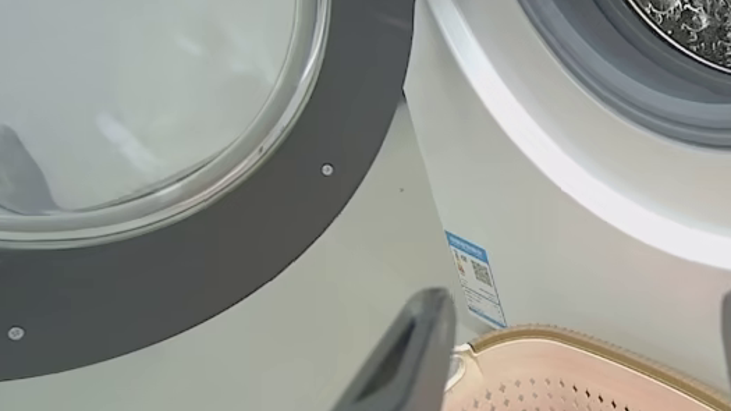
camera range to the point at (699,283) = 0.414 meters
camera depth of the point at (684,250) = 0.417 meters
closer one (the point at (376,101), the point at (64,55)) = the point at (64,55)
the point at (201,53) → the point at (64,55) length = 0.069 meters
